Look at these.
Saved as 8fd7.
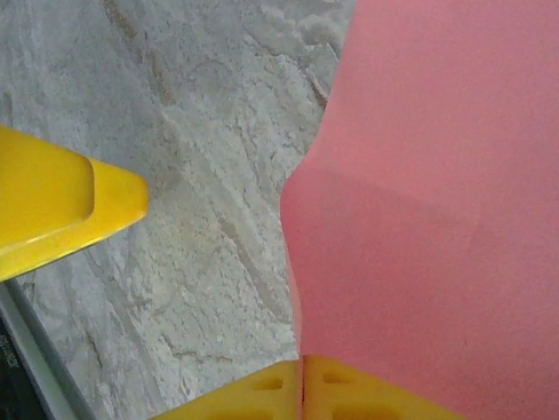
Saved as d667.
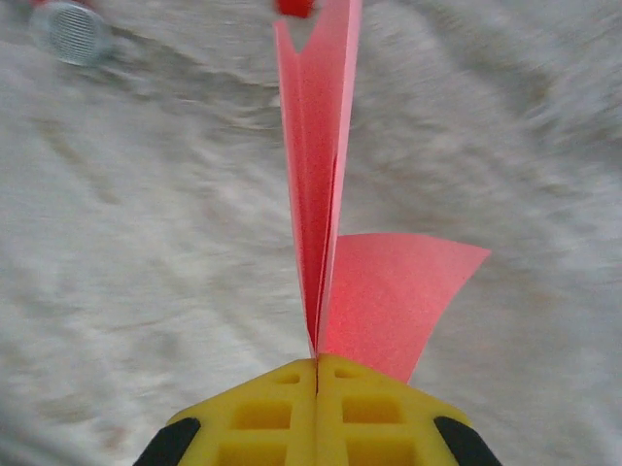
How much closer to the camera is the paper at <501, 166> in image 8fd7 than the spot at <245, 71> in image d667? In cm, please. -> 23.9
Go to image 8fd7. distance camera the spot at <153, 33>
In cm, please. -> 20.3
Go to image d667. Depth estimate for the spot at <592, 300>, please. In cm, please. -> 24.5
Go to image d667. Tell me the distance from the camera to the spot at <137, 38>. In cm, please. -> 35.7
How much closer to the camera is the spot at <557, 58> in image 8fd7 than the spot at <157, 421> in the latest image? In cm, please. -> 17.3
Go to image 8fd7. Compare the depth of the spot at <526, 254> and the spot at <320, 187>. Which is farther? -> spot at <320, 187>
